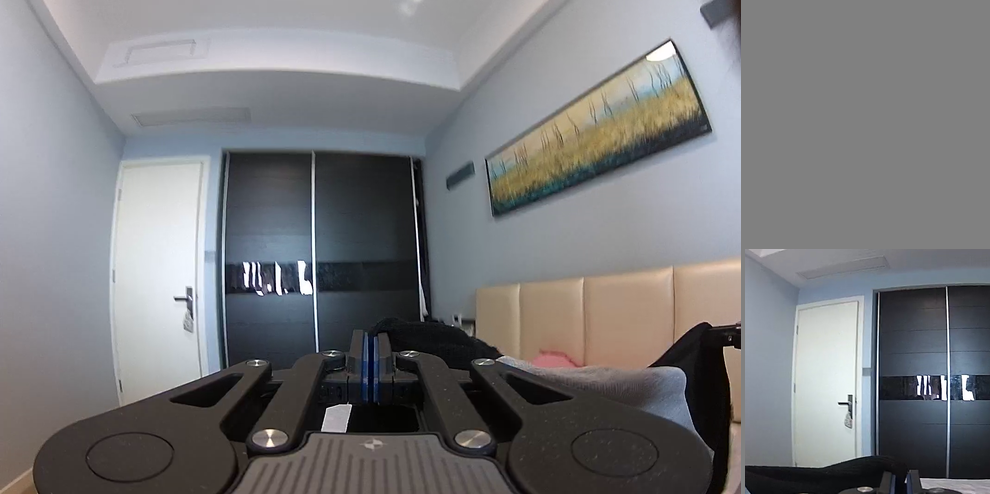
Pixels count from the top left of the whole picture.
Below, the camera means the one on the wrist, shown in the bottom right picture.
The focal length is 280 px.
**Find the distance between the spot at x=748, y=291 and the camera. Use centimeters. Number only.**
251.8

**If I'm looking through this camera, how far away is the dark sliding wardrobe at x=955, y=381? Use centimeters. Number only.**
270.4

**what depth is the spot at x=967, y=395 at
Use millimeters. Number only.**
2648

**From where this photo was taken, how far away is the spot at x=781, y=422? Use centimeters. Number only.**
296.1

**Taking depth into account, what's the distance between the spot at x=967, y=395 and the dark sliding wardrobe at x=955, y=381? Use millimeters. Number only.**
175

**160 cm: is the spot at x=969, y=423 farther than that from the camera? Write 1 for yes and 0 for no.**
1

